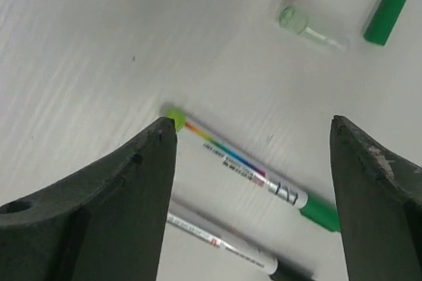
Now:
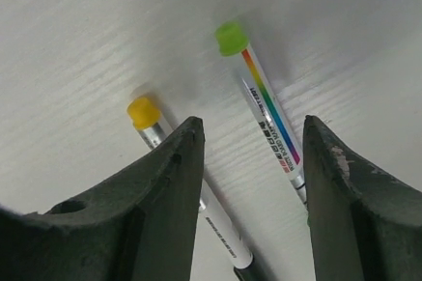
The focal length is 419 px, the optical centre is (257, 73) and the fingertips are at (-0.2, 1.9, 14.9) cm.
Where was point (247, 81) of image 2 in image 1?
[198, 141]
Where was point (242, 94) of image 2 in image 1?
[201, 150]
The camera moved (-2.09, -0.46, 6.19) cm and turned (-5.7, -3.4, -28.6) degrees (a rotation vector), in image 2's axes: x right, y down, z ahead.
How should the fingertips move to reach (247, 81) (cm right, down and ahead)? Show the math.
Same point in image 1: (198, 141)
Lens distortion: small
Corrected for the turn = (198, 141) rotated by (5.7, 3.4, 28.6) degrees = (208, 70)
Shift in x = 208 − 247 = -39 px
Pixels from centre = 208 − 257 = -49 px
Depth = (focal length × move right − pixels from centre × move ahead) / shift = (419 × (-2.09) − (-49) × 6.19) / (-39) = (-875.71 − (-303.31)) / (-39) = -572.4 / (-39) = 14.7 cm
Right of the camera = (x − centre x) × depth / focal length = (247 − 257) × 14.7 / 419 = -0.4 cm
Down from the camera = (y − centre y) × depth / focal length = (81 − 73) × 14.7 / 419 = 0.3 cm
Offset = (right, down, depth) − fingertips = (-0.4, 0.3, 14.7) − (-0.2, 1.9, 14.9) = (-0.2, -1.6, -0.2) cm
Would closing now pinch that exact spot? maybe
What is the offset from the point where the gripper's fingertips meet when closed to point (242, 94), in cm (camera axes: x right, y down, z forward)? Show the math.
Same point in image 1: (201, 150)
Lens distortion: small
Corrected for the turn = (201, 150) rotated by (5.7, 3.4, 28.6) degrees = (206, 79)
Shift in x = 206 − 242 = -36 px
Pixels from centre = 206 − 257 = -51 px
Depth = (focal length × move right − pixels from centre × move ahead) / shift = (419 × (-2.09) − (-51) × 6.19) / (-36) = (-875.71 − (-315.69)) / (-36) = -560.02 / (-36) = 15.6 cm
Right of the camera = (x − centre x) × depth / focal length = (242 − 257) × 15.6 / 419 = -0.6 cm
Down from the camera = (y − centre y) × depth / focal length = (94 − 73) × 15.6 / 419 = 0.8 cm
Offset = (right, down, depth) − fingertips = (-0.6, 0.8, 15.6) − (-0.2, 1.9, 14.9) = (-0.4, -1.1, 0.7) cm
Would closing now pinch that exact spot? maybe
